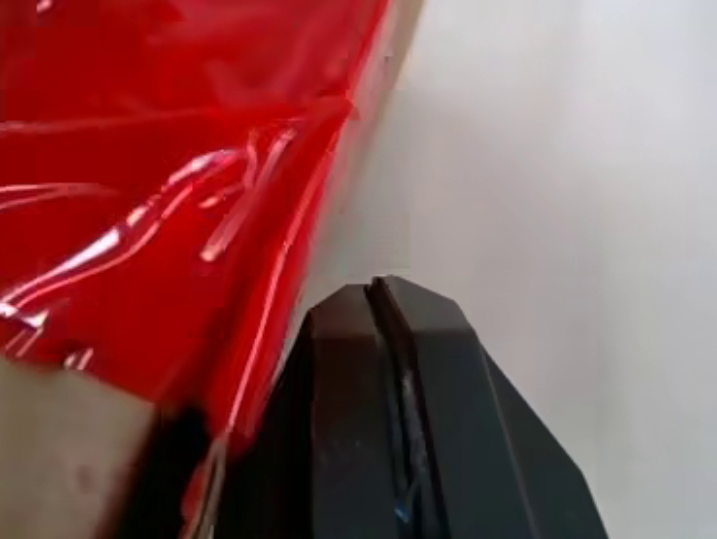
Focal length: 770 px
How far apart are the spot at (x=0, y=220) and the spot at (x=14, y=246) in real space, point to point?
Best guess: 0.3 cm.
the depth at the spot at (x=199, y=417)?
6.6 cm, roughly.
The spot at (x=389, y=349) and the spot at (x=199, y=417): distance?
1.9 cm or so.
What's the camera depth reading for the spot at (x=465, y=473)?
That's 6.2 cm.
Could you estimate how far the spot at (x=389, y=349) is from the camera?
Roughly 7.4 cm from the viewpoint.
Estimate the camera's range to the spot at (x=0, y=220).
Roughly 6.8 cm from the viewpoint.
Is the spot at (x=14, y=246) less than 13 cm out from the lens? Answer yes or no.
yes
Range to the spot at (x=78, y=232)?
Looks like 6.8 cm.
